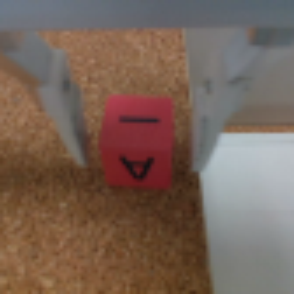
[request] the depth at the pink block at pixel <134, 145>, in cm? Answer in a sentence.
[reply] Along the camera's viewing axis, the pink block at pixel <134, 145> is 17.0 centimetres out.
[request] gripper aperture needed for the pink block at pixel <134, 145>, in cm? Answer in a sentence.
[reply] The true width of the pink block at pixel <134, 145> is 3.1 centimetres.
